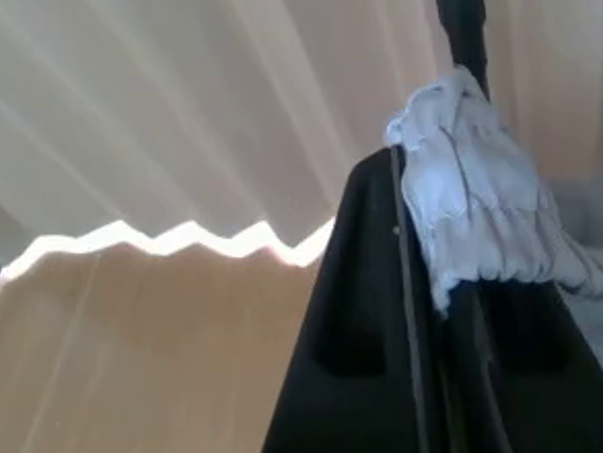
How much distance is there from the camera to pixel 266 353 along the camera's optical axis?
127.7 centimetres

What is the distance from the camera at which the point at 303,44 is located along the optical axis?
87.3cm

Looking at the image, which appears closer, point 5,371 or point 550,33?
point 550,33

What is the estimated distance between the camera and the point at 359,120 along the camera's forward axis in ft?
3.232

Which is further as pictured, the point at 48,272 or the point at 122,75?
the point at 48,272

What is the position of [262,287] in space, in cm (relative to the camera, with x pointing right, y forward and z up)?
(-7.6, 134.9, -11.7)

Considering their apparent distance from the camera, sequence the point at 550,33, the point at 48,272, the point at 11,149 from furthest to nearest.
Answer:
the point at 48,272 > the point at 11,149 > the point at 550,33

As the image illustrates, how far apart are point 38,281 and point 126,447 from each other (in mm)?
478

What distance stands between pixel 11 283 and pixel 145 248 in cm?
33.3

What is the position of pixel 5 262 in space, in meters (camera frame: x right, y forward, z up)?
(-0.657, 1.566, -0.077)

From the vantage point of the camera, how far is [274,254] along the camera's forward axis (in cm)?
137.8

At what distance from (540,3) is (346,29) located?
237mm

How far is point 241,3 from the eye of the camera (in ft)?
2.731

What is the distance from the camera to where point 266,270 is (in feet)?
4.482

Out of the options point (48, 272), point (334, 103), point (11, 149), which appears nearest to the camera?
point (334, 103)

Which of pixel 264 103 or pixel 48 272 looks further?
pixel 48 272

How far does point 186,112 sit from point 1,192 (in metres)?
0.554

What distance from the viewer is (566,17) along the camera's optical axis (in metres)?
0.758

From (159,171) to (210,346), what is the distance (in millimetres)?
354

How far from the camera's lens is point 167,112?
1.056 m

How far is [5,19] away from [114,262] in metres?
0.673

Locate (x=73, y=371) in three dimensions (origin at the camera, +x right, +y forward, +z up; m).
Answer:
(-0.454, 1.403, -0.288)

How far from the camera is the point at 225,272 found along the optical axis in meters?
1.397
